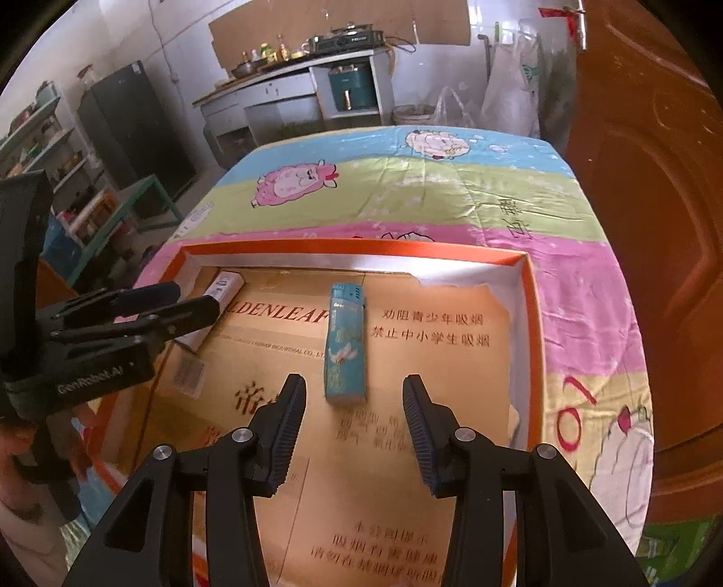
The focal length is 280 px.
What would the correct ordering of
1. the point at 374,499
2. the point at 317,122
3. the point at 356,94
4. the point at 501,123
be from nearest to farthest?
the point at 374,499 < the point at 501,123 < the point at 356,94 < the point at 317,122

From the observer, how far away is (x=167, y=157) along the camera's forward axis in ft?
5.996

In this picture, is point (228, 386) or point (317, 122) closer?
point (228, 386)

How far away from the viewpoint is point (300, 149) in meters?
0.391

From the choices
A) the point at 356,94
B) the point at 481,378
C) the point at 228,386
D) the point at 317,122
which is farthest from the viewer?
the point at 317,122

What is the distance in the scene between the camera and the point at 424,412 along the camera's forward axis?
0.297ft

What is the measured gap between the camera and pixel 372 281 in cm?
19.9

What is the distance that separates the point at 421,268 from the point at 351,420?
4.26 inches

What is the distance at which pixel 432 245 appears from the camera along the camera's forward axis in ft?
0.559

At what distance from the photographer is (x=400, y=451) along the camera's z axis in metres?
0.131

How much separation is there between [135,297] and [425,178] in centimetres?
29.4

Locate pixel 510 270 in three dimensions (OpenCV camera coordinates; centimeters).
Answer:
(10.0, -2.5, 16.0)

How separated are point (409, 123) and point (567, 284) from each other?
1.511m

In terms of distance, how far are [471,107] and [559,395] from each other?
54.34 inches

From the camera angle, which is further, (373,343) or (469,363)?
(373,343)

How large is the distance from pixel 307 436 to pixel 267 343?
7.1cm

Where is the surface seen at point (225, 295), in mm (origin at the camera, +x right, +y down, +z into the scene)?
(-107, -11, 209)

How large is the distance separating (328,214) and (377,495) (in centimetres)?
24.0

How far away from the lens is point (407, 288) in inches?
7.50

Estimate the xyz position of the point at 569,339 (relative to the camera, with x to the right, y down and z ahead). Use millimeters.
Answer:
(143, 20, 147)

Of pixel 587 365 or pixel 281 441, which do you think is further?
pixel 587 365

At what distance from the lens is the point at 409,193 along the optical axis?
0.849 ft

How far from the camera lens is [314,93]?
1162 millimetres
